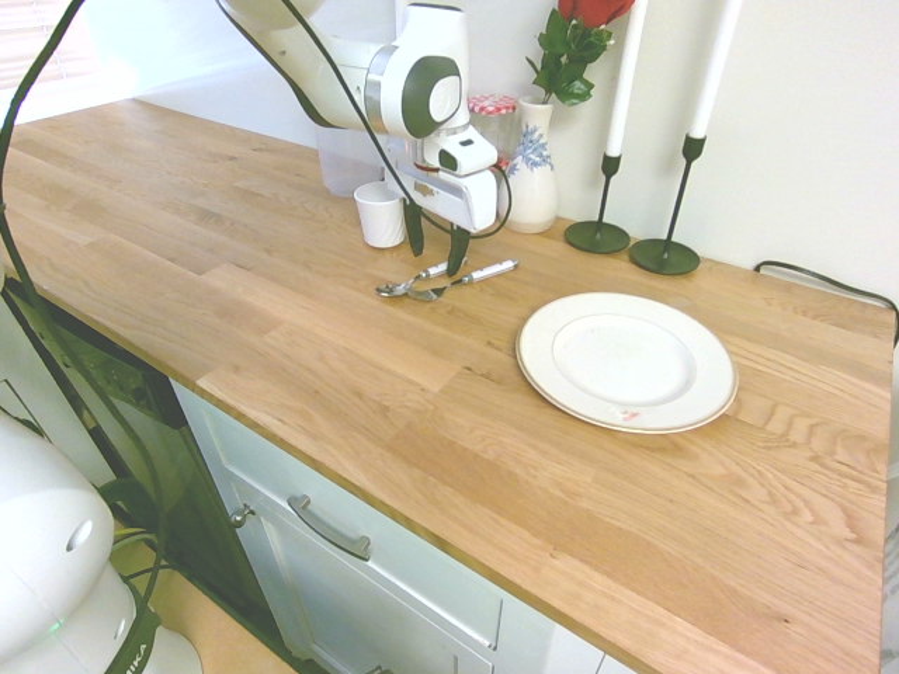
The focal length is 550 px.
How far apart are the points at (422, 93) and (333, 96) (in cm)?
10.3
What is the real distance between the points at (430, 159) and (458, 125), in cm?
5.3
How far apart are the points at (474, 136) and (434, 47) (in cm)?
13.2
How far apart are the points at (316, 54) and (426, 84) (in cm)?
12.5
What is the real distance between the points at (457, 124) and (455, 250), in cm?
17.2
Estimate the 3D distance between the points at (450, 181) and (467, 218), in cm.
5.2
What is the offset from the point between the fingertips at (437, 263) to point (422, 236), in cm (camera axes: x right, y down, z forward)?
-2.4, -4.2, 0.8
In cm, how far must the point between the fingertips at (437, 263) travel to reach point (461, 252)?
7.0
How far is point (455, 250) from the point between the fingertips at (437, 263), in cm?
7.3
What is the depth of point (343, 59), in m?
0.588
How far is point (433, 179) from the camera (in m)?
0.744
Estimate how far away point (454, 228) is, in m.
0.762
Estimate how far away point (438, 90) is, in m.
0.588
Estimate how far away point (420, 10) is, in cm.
60.1
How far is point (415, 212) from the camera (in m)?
0.822
